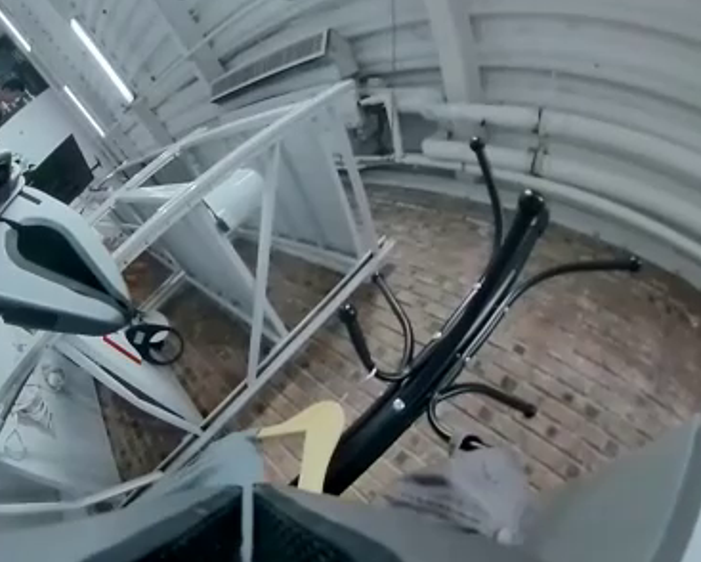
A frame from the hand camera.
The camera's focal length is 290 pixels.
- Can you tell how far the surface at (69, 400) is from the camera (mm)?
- 713 mm
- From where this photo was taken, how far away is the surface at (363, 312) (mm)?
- 1104 mm
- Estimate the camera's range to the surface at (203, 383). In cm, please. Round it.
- 99 cm
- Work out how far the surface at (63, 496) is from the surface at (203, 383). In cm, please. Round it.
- 66 cm
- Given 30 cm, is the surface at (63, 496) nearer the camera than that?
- no
